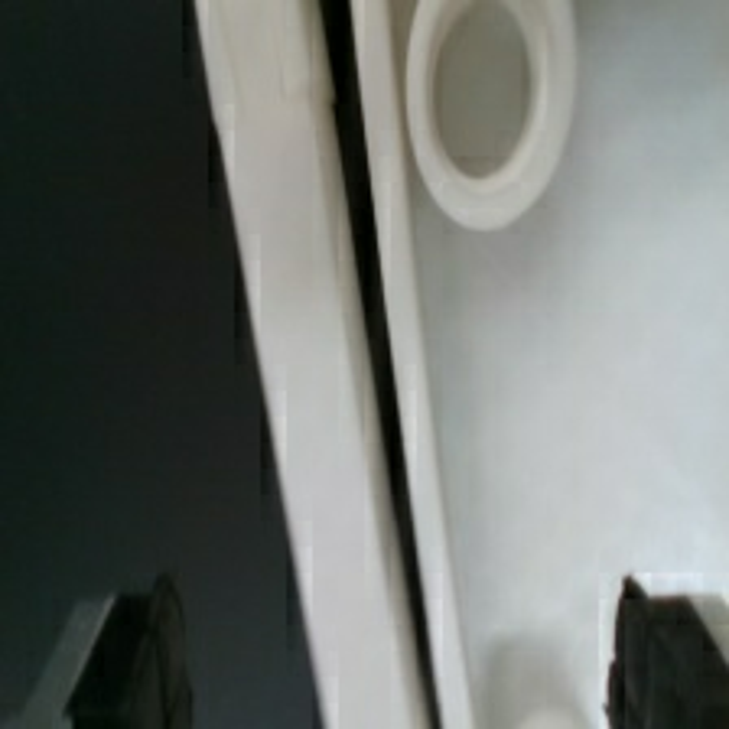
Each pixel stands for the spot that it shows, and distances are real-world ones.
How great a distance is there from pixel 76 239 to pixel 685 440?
0.542 ft

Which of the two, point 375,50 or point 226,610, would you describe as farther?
point 226,610

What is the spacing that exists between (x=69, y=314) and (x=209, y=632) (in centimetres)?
6.6

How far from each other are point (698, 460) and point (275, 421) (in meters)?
0.11

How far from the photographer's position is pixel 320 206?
0.11 metres

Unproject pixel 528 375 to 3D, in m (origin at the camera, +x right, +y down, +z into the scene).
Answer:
(0.041, 0.003, 0.134)

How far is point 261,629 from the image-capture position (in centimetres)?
15.3

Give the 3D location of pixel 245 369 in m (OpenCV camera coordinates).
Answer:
(-0.034, 0.002, 0.143)

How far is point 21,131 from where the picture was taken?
0.14 meters

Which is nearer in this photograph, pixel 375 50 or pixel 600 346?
pixel 375 50

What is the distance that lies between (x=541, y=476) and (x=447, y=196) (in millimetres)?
55

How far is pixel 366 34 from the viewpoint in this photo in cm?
10.3

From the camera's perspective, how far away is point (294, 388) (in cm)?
11.3

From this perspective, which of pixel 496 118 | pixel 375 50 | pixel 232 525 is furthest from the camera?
pixel 232 525

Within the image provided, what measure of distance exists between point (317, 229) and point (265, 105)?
1.8 cm

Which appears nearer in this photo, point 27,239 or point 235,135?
point 235,135

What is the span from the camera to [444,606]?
0.12 metres

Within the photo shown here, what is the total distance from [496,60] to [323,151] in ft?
0.15

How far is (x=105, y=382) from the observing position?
14.8 centimetres

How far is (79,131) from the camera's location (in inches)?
5.46

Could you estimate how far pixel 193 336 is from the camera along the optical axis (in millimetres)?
143

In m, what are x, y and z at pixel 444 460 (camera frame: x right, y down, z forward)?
(0.020, 0.016, 0.139)

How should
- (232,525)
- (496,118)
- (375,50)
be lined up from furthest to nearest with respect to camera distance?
(232,525) → (496,118) → (375,50)
